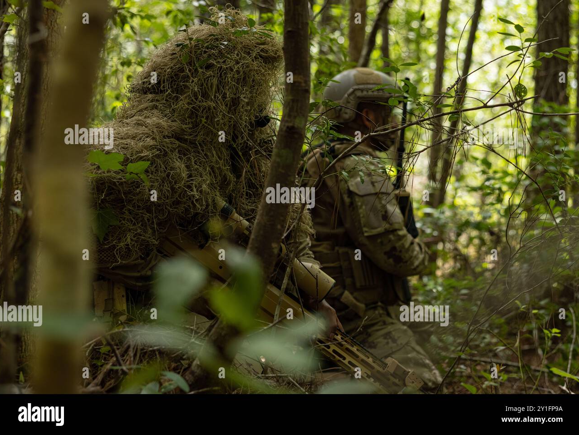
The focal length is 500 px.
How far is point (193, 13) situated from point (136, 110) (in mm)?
3202

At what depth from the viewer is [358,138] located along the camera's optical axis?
3.55 metres

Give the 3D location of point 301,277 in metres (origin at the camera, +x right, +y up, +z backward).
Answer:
(0.07, -0.32, -2.66)

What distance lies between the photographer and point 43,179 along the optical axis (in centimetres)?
93

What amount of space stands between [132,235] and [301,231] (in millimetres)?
953

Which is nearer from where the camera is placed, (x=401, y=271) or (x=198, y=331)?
(x=198, y=331)

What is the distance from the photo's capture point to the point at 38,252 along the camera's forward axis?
2.30m

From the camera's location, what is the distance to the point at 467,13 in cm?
1059

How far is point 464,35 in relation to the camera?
10438 millimetres

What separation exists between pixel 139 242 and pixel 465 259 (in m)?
4.12

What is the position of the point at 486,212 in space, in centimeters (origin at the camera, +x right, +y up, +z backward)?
(214, 5, -544)

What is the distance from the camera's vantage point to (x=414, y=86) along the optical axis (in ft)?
7.96

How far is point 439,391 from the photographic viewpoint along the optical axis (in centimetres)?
285

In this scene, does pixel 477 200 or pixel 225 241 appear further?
pixel 477 200

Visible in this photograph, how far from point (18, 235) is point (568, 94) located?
668cm

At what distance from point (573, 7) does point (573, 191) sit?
4846 millimetres

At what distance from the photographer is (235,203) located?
267 cm

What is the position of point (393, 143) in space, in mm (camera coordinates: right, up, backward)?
(793, 560, -3821)

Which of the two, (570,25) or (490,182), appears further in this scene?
(570,25)

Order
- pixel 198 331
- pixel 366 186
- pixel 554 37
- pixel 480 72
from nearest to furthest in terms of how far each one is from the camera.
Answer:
pixel 198 331
pixel 366 186
pixel 554 37
pixel 480 72

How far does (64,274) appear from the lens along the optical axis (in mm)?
944

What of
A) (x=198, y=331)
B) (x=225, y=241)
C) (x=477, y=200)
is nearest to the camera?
(x=198, y=331)

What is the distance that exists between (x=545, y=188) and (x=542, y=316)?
1.85 m
